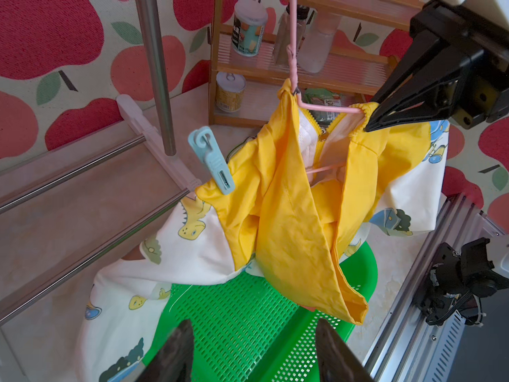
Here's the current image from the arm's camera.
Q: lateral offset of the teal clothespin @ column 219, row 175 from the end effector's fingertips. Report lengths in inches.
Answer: 1.1 inches to the left or so.
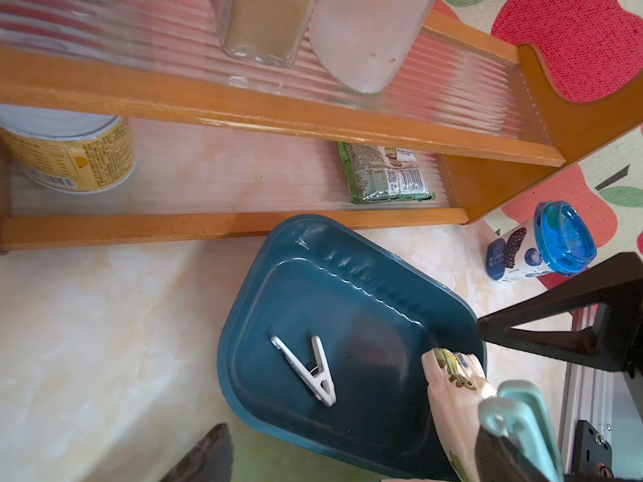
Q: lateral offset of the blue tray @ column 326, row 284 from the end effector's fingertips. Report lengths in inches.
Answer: 1.2 inches to the left or so.
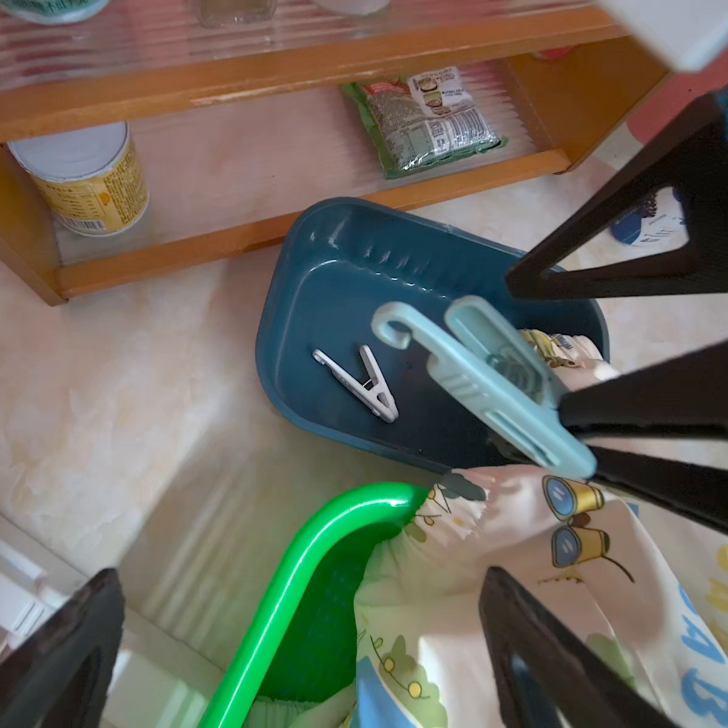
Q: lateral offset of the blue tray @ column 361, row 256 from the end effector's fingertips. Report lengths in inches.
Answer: 1.9 inches to the right or so.
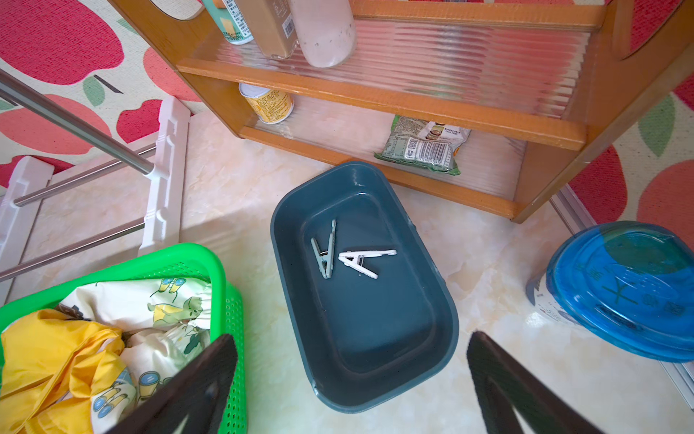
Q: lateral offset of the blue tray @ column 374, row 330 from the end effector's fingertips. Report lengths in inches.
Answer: 1.2 inches to the right or so.
